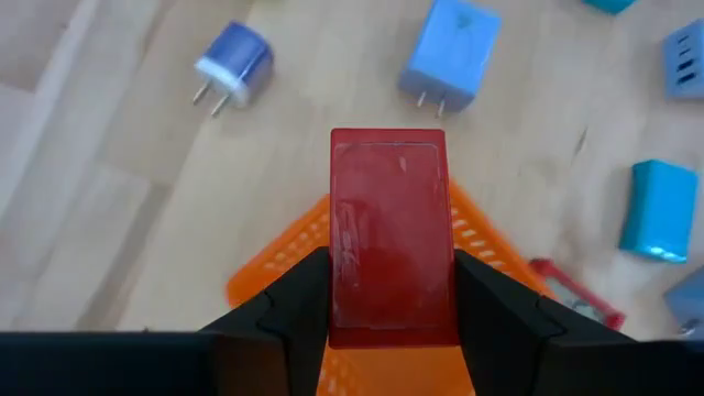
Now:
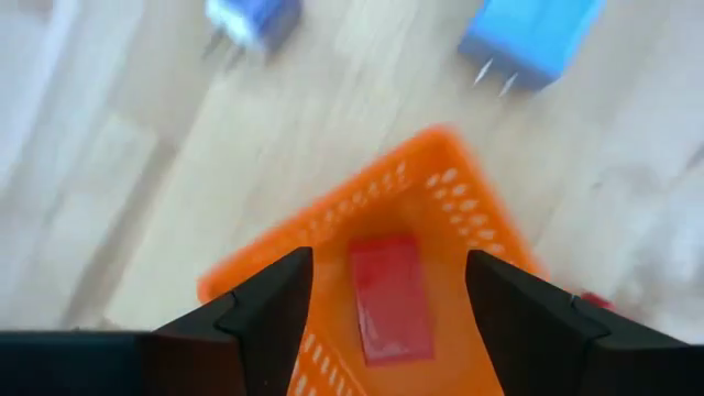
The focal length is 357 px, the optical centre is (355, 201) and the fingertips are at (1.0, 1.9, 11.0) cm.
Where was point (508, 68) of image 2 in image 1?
[439, 92]
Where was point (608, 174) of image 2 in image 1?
[524, 165]
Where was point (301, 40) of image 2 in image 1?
[274, 89]
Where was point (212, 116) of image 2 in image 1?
[202, 157]
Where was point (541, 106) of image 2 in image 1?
[467, 119]
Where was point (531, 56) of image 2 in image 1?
[454, 82]
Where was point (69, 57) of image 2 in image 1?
[58, 118]
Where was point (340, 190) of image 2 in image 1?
[328, 199]
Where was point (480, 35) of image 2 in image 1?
[415, 70]
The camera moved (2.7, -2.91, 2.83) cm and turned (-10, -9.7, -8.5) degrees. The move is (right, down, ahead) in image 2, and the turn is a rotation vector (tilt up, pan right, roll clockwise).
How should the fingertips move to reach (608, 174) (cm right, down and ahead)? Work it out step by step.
In image 1: (524, 165)
Lens distortion: small
With the camera's turn undone = (524, 165) rotated by (10, 9.7, 8.5) degrees = (621, 127)
Parallax in y = 127 − 174 = -47 px
Pixels from centre = 127 − 201 = -74 px
Depth = (focal length × move down − pixels from centre × move ahead) ÷ parallax = (357 × (-2.91) − (-74) × 2.83) ÷ (-47) = (-1038.87 − (-209.42)) ÷ (-47) = -829.45 ÷ (-47) = 17.6 cm
Right of the camera ≈ 12.6 cm
Down from the camera ≈ -1.4 cm
From the fingertips = (right, down, depth) − fingertips = (12.6, -1.4, 17.6) − (1.0, 1.9, 11.0) = (11.6, -3.3, 6.6) cm
Is that point where the fingertips would close? no
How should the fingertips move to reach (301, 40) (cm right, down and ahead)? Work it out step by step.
In image 1: (274, 89)
Lens distortion: small
With the camera's turn undone = (274, 89) rotated by (10, 9.7, 8.5) degrees = (355, 12)
Parallax in x = 355 − 301 = 54 px
Pixels from centre = 355 − 355 = 0 px
Depth = (focal length × move right − pixels from centre × move ahead) ÷ parallax = (357 × 2.7 − 0 × 2.83) ÷ 54 = (963.9 − 0) ÷ 54 = 963.9 ÷ 54 = 17.8 cm
Right of the camera = (x − centre x) × depth ÷ focal length = (301 − 355) × 17.8 ÷ 357 = -2.7 cm
Down from the camera = (y − centre y) × depth ÷ focal length = (40 − 201) × 17.8 ÷ 357 = -8.0 cm
From the fingertips = (right, down, depth) − fingertips = (-2.7, -8.0, 17.8) − (1.0, 1.9, 11.0) = (-3.7, -9.9, 6.8) cm
Is that point where the fingertips would close? no
